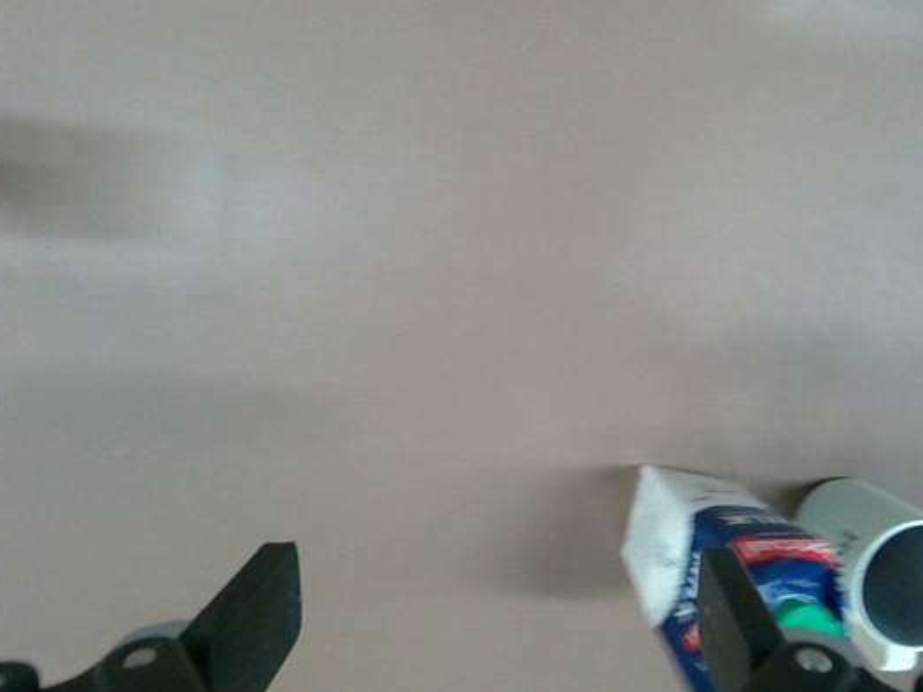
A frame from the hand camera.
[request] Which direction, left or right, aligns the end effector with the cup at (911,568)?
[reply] right
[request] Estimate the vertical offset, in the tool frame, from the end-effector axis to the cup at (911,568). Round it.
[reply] 13 cm down
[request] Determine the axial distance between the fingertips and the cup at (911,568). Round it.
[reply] 30 cm
